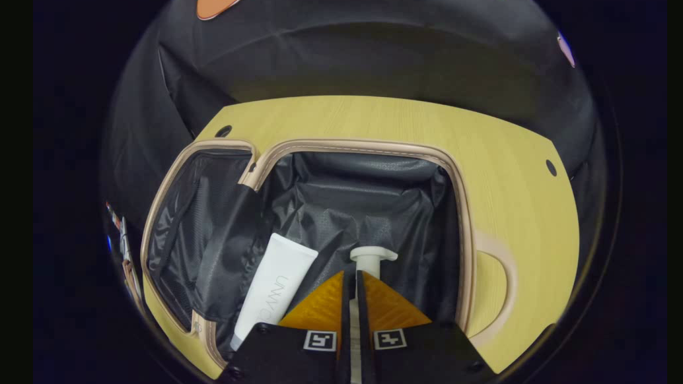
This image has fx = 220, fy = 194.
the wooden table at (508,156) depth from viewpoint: 309 mm
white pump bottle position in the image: (371,256)
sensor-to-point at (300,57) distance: 403 mm
